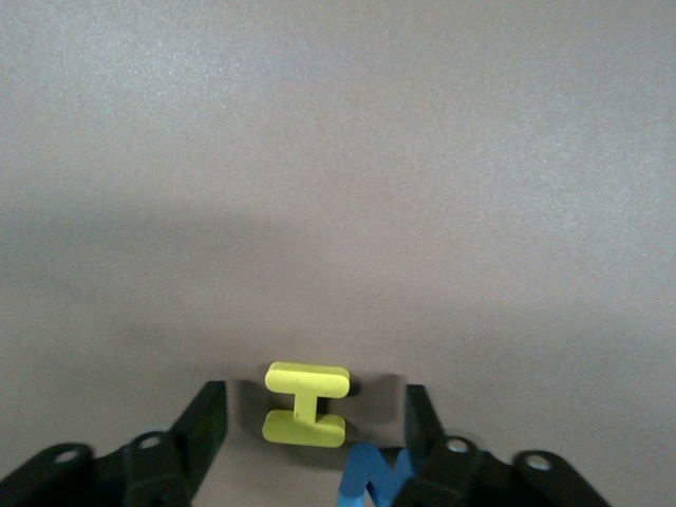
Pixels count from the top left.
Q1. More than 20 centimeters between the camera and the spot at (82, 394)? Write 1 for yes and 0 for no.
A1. 0

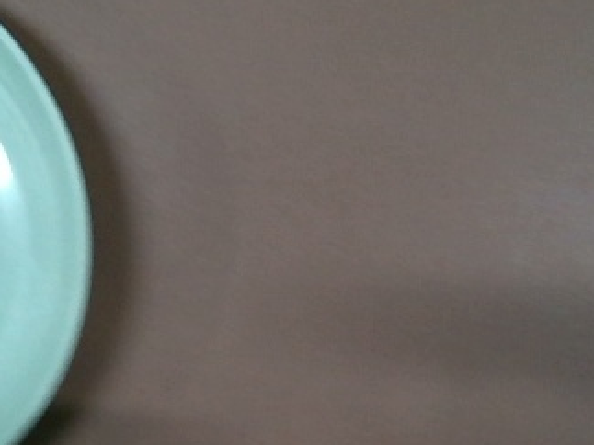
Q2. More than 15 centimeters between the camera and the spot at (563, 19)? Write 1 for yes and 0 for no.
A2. 1

